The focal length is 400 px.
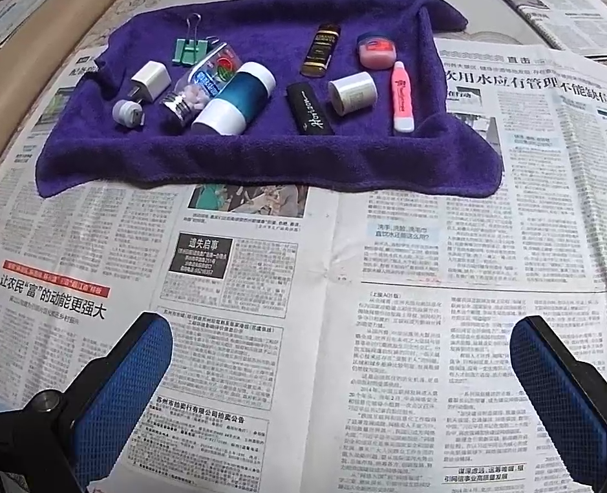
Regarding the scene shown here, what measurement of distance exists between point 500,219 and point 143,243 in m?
0.259

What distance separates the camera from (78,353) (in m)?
0.247

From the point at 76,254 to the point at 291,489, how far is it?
0.757ft

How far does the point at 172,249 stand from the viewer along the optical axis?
0.276m

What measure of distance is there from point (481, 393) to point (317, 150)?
0.186 m

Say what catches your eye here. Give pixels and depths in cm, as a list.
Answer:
- newspaper (398, 279): 24.7 cm
- marker (401, 95): 29.6 cm
- bottle (236, 99): 28.6 cm

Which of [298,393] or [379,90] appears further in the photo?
[379,90]

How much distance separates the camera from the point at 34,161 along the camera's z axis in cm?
34.1

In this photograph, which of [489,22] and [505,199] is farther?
[489,22]

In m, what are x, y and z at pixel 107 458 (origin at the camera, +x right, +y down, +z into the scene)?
(-0.045, 0.049, 0.074)

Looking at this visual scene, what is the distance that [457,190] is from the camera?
0.873ft

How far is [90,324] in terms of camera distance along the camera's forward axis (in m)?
0.255

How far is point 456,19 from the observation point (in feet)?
1.131

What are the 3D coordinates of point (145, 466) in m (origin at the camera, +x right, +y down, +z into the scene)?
(-0.101, 0.139, 0.209)

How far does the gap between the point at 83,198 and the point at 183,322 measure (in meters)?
0.155

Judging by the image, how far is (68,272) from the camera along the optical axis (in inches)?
10.89

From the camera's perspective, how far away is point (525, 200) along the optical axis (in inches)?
10.20

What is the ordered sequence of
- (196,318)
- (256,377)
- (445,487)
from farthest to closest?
(196,318) → (256,377) → (445,487)
